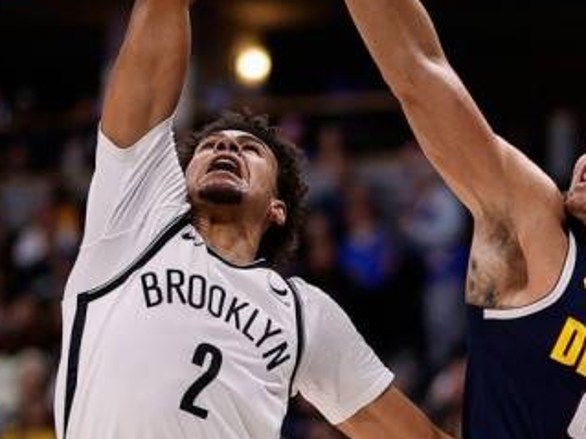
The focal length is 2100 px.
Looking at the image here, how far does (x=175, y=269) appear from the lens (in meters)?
5.59

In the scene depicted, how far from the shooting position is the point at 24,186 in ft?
69.8

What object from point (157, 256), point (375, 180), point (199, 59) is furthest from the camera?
point (199, 59)

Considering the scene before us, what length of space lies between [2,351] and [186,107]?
623cm

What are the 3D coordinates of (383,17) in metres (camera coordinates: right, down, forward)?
(0.25, -0.56, 5.76)

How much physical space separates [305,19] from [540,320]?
18.2 meters

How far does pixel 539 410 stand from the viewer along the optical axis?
5.91 metres

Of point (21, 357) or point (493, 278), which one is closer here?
point (493, 278)

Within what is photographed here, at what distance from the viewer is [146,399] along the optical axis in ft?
17.8

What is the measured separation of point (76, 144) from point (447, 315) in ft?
22.1

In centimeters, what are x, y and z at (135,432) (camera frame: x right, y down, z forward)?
(-40, 54, 542)

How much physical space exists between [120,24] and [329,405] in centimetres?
1822

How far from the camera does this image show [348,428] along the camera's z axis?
19.9 feet

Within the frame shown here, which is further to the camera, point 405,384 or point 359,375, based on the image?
point 405,384

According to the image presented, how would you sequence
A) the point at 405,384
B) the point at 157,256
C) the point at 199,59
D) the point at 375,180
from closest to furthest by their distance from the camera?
the point at 157,256 → the point at 405,384 → the point at 375,180 → the point at 199,59

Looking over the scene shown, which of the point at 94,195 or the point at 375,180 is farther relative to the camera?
the point at 375,180

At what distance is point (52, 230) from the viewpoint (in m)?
18.9

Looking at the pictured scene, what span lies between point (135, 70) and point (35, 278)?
13.0 meters

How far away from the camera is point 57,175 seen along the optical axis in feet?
70.4

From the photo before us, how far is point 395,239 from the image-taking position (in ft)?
56.5

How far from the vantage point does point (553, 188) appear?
6.00 m

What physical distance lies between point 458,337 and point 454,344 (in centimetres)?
21

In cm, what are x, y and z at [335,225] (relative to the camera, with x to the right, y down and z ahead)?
(35, 5, 1746)
